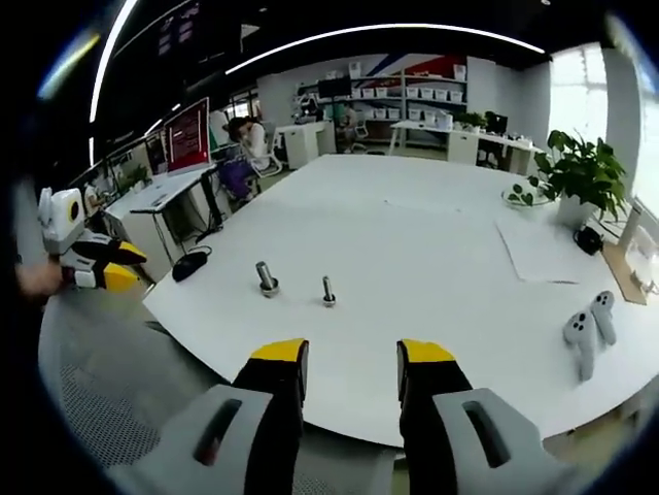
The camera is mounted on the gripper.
The difference in camera distance, the point at (340, 185) minus the point at (282, 295), is 16.5 in.
The vector from the point at (365, 198) to the point at (282, 295) has a length of 16.7 in.
The camera depth at the point at (357, 299) is 14.2 in.
The estimated depth of the point at (454, 130) from the camera is 98.7 in.
The camera's distance to the point at (365, 198) comes out to 26.8 in.
The 3D distance between the point at (325, 130) and the point at (281, 204) comes to 152.9 in.
